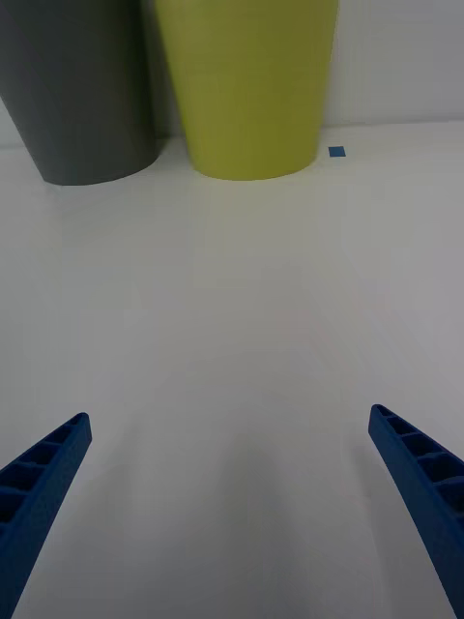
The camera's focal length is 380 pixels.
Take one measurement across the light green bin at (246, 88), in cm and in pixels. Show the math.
Physical size ≈ 16.3 cm
Edge pixels: (173, 90), (326, 90)
Size in the image = 326 - 173 = 153 px
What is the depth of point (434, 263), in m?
0.279
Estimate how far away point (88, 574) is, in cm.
14.5
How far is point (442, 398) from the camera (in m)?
0.191
